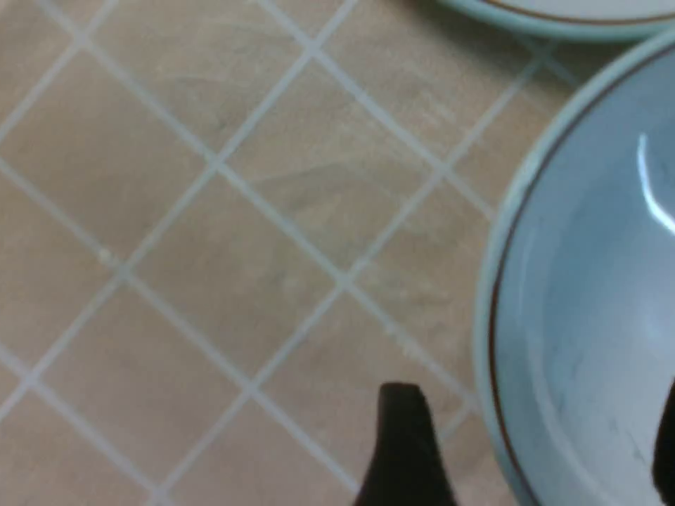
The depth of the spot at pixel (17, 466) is 17.8 cm.
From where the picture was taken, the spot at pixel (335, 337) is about 17.8 cm away.
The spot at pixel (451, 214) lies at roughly 17.7 cm from the camera.
